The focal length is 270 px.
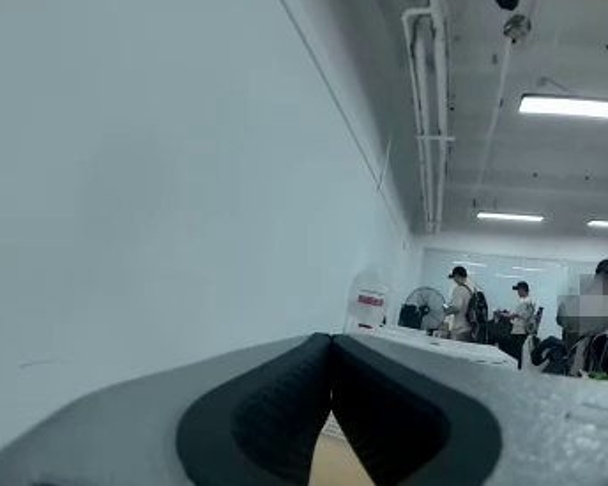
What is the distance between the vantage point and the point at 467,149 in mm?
3754

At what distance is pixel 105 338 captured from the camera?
531 millimetres

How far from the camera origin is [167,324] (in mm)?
681

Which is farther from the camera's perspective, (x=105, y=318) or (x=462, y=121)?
(x=462, y=121)

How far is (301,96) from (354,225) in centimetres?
109.2

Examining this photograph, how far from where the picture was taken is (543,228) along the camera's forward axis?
445.3 centimetres

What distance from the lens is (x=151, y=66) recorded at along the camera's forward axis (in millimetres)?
495

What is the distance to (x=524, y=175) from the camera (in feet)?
12.432

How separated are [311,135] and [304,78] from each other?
0.264 m

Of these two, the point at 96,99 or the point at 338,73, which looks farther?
the point at 338,73

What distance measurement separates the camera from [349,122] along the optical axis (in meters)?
1.575

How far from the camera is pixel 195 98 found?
24.54 inches

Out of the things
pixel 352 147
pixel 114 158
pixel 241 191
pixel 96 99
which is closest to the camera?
pixel 96 99

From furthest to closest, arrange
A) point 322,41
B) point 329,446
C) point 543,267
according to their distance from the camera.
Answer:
point 543,267 → point 322,41 → point 329,446

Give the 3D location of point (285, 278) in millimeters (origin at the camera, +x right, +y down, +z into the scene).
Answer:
(-83, 157, 1189)

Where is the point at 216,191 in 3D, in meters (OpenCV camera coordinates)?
(-0.259, -0.147, 0.764)

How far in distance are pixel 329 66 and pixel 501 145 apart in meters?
3.609

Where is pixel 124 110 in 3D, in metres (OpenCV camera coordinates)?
(-0.393, -0.271, 0.478)

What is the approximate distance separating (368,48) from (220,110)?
1757mm

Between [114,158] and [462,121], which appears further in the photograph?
[462,121]

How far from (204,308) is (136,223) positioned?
0.337m

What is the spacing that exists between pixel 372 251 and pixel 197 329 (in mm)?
1993

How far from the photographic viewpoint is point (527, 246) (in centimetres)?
456.5
